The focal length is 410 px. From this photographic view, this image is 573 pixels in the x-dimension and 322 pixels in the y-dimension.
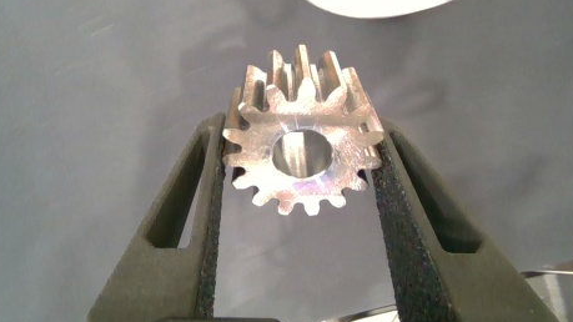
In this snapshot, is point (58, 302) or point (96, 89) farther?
point (58, 302)

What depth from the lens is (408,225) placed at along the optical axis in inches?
3.55

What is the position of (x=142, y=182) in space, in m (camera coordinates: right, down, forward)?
(-0.092, 0.014, 0.255)

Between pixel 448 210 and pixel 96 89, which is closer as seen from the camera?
pixel 448 210

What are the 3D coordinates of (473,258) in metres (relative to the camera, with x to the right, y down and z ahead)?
(0.034, 0.018, 0.078)

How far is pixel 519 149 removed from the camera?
0.876 ft

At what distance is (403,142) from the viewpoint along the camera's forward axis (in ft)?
0.355

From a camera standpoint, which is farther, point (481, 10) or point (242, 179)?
point (481, 10)

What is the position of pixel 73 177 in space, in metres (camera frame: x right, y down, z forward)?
(-0.135, 0.011, 0.248)

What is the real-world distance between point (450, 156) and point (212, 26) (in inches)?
6.62

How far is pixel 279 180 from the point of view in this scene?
0.354 ft

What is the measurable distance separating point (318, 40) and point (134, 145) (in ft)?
0.412

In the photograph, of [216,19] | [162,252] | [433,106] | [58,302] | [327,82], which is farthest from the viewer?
[58,302]

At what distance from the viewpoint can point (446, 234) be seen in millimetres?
89

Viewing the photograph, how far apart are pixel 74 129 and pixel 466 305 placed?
228mm

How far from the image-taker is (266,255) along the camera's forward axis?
11.64 inches

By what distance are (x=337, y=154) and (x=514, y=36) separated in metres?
0.179

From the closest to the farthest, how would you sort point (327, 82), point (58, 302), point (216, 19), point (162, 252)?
point (162, 252) < point (327, 82) < point (216, 19) < point (58, 302)

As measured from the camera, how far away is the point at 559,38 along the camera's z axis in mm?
230

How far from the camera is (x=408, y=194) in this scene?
9.2 cm

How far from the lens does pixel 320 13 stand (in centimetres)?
21.2

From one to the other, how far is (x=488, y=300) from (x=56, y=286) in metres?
0.310

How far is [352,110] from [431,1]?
0.444 feet
